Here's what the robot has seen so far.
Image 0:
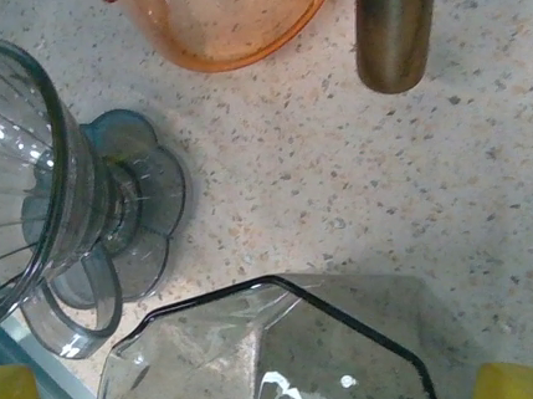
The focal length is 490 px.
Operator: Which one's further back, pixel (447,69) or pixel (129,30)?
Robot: That would be pixel (129,30).
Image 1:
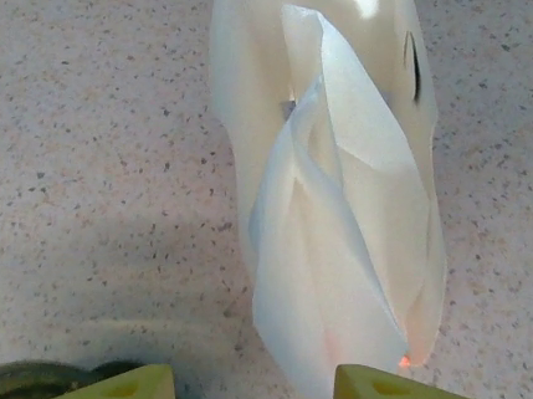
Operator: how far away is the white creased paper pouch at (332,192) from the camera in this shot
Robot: 14.9 cm, roughly.
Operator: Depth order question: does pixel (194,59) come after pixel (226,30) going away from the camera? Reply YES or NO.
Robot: YES
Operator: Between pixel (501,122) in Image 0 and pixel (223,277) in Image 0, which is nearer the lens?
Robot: Closer: pixel (501,122) in Image 0
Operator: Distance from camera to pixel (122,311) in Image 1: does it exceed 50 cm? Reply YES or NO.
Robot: NO
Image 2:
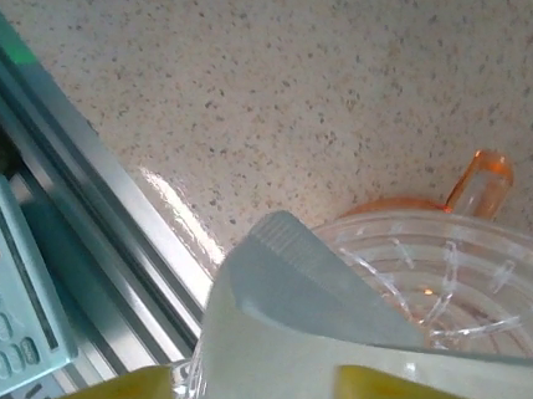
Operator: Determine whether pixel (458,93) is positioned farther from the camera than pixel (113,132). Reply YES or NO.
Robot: NO
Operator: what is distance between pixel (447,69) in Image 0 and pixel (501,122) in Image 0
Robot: roughly 2.8 cm
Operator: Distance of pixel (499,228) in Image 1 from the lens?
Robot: About 24.7 cm.
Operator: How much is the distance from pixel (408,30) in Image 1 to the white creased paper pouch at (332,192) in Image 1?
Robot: Around 5.1 cm, point to point.
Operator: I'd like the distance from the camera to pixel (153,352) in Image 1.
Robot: Somewhere near 23.9 cm.
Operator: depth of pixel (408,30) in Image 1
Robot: I'd say 14.0 cm.
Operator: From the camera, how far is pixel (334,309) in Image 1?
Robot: I'd say 15.9 cm.
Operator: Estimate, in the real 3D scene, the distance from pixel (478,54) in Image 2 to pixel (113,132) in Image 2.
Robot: That's roughly 21.3 cm.
